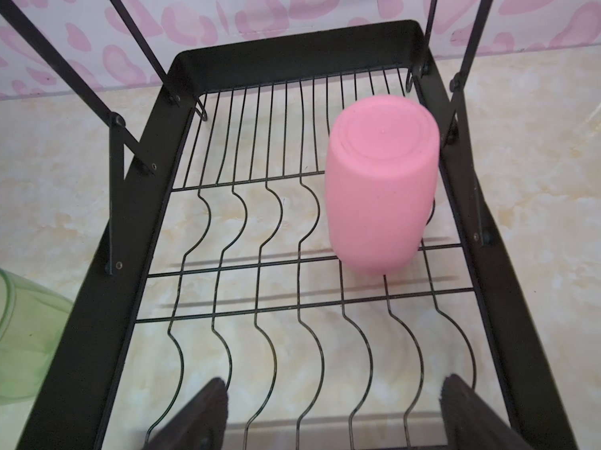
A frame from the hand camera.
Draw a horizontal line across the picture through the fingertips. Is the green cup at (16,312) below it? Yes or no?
No
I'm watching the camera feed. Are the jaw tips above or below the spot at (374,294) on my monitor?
Below
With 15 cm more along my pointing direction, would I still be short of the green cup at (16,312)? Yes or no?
No
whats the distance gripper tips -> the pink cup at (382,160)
Approximately 10.1 cm
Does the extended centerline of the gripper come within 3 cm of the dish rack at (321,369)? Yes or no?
No
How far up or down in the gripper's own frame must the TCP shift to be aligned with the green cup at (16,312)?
2.5 cm down
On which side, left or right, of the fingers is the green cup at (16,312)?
Left
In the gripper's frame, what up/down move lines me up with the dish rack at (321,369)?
8.5 cm down
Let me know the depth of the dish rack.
Approximately 20.2 cm
